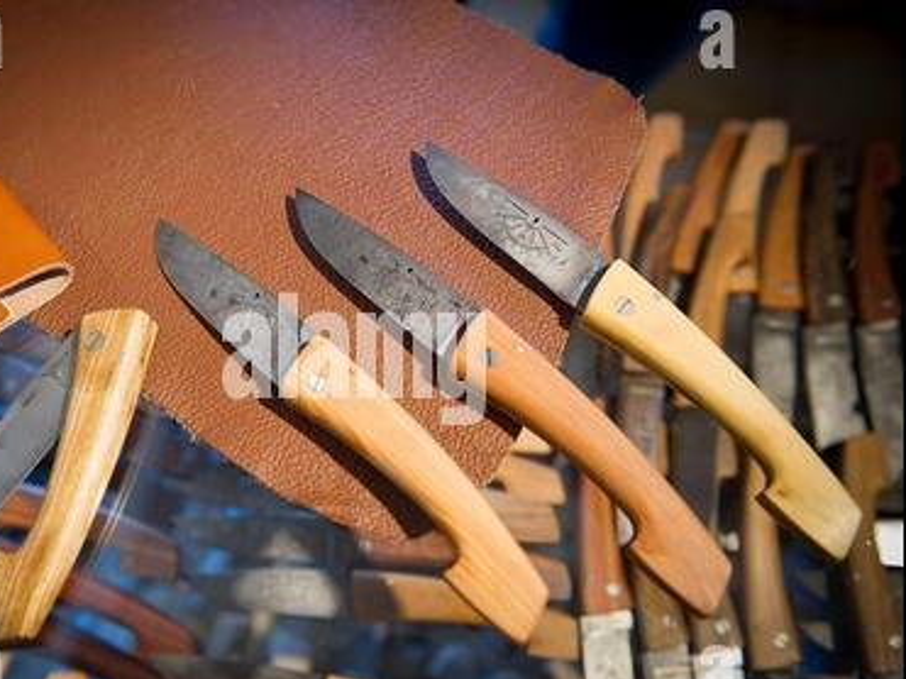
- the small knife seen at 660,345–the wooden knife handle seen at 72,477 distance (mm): 201
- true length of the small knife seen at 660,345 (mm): 194
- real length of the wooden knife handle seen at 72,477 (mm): 117
